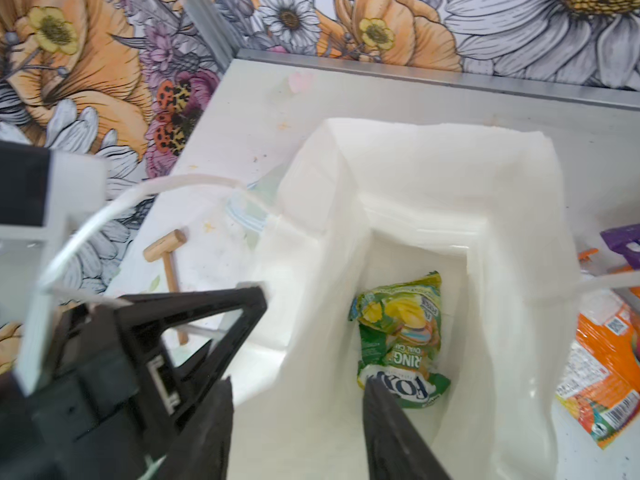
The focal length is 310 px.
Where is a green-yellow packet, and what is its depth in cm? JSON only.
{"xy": [400, 338], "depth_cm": 34.0}
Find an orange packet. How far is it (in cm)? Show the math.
Pixel: (611, 358)
Edge pixels: (588, 433), (634, 311)
Span in pixels = sqrt((634 - 588)^2 + (433 - 311)^2) = 130 px
Actual span: about 11.6 cm
Depth = focal length * actual span / span in pixels = 310 * 11.6 / 130 = 27.7 cm
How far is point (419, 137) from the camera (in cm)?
17.7
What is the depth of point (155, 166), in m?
0.665
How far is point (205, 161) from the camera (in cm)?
60.7
